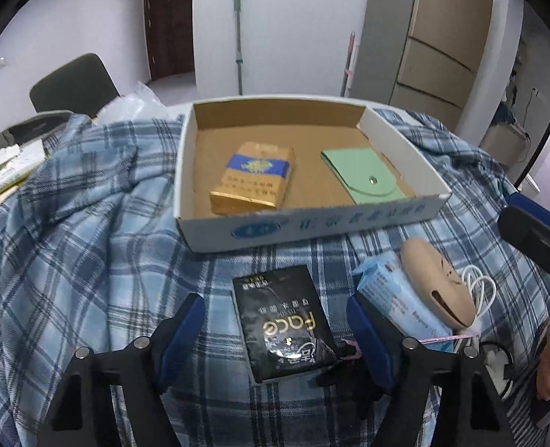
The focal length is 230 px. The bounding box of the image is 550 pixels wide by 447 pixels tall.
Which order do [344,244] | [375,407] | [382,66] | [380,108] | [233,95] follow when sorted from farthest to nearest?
[233,95], [382,66], [380,108], [344,244], [375,407]

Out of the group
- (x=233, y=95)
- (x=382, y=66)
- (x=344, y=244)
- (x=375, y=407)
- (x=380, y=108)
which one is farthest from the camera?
(x=233, y=95)

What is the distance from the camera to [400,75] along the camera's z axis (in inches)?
29.68

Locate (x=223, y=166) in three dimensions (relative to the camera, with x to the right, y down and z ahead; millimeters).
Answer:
(-51, -57, 217)

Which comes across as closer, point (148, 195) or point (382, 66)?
point (148, 195)

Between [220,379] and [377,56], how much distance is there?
135.4cm

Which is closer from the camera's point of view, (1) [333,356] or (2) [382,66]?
(1) [333,356]

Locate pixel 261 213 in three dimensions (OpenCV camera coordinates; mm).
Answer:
(-8, -6, 134)

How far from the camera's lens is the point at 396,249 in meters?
0.18

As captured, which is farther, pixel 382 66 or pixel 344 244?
pixel 382 66

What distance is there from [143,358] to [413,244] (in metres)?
0.16

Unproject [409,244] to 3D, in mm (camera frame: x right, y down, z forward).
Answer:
(90, 13, 133)

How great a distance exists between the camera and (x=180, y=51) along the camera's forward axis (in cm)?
264.6

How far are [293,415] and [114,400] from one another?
0.368ft

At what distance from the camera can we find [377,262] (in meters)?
0.13

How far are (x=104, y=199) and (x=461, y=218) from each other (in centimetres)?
39.1

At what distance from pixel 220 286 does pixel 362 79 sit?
55.08 inches

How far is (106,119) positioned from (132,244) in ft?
0.68

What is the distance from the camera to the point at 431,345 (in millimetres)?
98

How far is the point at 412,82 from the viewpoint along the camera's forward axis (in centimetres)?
76.2

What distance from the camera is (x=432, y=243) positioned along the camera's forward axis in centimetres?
18.4

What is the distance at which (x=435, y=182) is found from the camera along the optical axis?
19.3 cm

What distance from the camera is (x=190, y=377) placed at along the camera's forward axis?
0.10m
